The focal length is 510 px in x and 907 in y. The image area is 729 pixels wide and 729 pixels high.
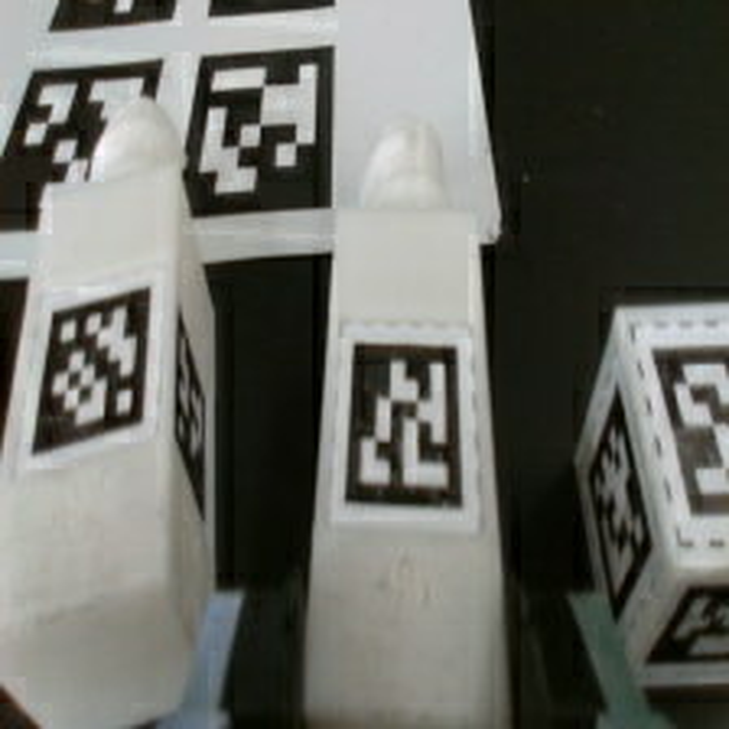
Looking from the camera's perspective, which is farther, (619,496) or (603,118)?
(603,118)

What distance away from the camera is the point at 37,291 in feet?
0.35

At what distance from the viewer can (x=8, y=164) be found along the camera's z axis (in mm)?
167

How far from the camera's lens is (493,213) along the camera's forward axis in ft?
0.49

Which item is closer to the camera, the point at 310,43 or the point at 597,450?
the point at 597,450

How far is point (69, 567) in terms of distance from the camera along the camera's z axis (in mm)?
83

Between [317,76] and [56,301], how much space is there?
98 millimetres

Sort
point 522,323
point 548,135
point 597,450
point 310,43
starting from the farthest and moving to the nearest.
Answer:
point 310,43
point 548,135
point 522,323
point 597,450

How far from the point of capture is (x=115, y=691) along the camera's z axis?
9.2 centimetres

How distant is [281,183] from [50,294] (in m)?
0.07

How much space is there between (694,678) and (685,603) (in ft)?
0.07

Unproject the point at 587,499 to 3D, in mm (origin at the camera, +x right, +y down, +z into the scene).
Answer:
(48, 17, 113)

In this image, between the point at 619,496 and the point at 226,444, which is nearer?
the point at 619,496

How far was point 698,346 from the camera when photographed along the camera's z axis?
94 mm

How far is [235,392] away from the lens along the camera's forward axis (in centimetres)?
13.1

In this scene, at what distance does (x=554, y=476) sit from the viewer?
0.12 meters

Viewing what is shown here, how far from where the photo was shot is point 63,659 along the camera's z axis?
84 millimetres

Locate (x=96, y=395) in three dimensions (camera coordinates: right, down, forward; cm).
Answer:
(-5.0, 0.4, 9.5)

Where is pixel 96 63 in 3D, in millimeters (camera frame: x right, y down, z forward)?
(-98, -60, 185)

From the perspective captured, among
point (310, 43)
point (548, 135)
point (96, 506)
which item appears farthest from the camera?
point (310, 43)

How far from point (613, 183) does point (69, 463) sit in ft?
0.48

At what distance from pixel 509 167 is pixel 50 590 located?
0.433 ft

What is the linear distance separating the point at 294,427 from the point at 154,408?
0.129 ft
